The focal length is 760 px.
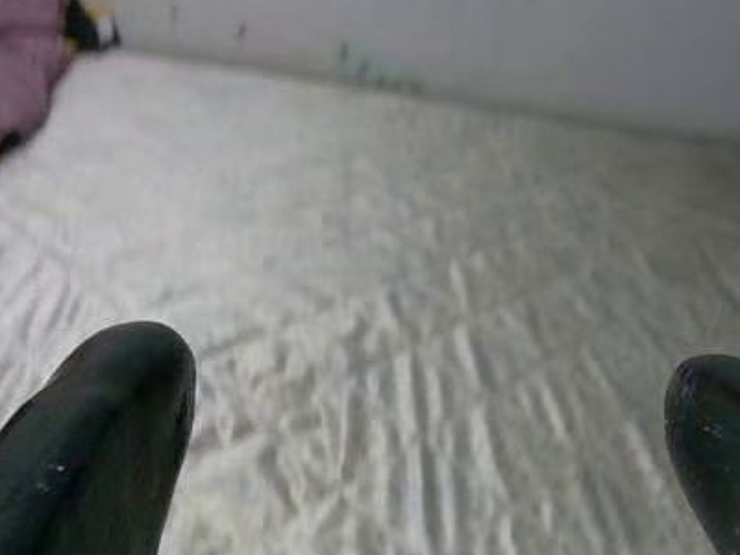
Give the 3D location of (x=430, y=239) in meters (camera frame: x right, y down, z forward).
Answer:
(0.073, -0.045, 0.921)

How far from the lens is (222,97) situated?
121.0 centimetres

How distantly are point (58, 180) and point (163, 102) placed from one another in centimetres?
29.8

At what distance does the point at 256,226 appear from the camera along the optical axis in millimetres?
881

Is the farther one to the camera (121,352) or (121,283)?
(121,283)

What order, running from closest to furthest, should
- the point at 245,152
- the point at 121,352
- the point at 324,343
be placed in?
the point at 121,352 < the point at 324,343 < the point at 245,152

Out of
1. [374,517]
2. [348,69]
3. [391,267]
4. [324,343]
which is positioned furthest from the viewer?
[348,69]

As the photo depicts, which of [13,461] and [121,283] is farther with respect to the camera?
[121,283]

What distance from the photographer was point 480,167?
114.0 centimetres

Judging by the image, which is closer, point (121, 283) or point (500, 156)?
point (121, 283)

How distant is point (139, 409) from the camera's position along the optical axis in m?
0.08

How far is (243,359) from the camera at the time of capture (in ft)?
2.21

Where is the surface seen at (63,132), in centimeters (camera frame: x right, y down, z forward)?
(-40.6, -19.1, 101.7)

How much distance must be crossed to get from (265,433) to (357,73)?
3.030ft

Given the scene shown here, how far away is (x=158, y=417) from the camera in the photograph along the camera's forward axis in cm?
8.8

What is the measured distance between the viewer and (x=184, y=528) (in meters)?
0.51

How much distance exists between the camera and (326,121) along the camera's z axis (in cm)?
119.8

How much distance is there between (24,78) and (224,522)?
0.80 meters

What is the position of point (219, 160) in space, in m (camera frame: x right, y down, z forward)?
(-0.201, -0.155, 1.019)

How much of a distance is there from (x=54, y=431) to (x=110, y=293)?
0.70 meters

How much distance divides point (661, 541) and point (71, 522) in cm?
58.7

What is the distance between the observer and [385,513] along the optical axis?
0.55 m
